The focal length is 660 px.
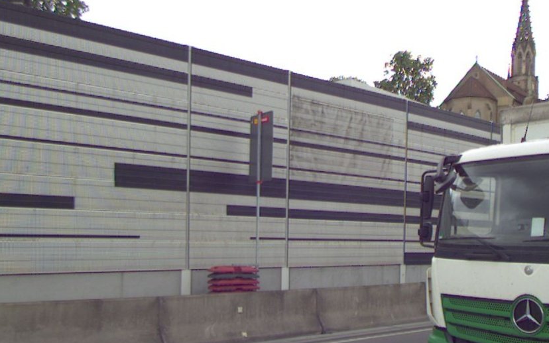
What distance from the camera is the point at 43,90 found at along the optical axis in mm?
10656

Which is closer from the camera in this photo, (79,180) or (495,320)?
(495,320)

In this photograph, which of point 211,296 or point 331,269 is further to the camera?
point 331,269

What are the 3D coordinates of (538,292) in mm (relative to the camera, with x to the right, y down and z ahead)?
(2173, 952, 5288)

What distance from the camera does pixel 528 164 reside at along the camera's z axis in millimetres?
5963

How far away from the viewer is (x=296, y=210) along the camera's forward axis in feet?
46.0

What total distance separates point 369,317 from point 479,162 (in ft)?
25.0

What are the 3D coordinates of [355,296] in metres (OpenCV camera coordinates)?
(1.64, 2.46, 13.20)

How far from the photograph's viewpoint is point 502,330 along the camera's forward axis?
5574 mm

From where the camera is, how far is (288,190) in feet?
45.9

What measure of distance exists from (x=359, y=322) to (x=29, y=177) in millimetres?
6697

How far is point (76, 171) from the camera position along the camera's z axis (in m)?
10.9

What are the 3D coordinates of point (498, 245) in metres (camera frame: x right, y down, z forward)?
(1.98, 0.62, 5.70)

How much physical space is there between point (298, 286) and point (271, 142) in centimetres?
301

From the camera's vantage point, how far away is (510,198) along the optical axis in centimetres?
698

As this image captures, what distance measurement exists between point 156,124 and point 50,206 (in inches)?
94.5

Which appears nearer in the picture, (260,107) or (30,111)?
(30,111)

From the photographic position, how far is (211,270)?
12534 mm

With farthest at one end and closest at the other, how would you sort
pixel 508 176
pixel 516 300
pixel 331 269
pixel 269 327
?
pixel 331 269, pixel 269 327, pixel 508 176, pixel 516 300

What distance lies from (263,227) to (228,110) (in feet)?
7.73

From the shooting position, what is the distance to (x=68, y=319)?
9.24 meters

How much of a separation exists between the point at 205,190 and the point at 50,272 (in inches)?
128

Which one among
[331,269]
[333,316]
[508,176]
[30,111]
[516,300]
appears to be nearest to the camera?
[516,300]
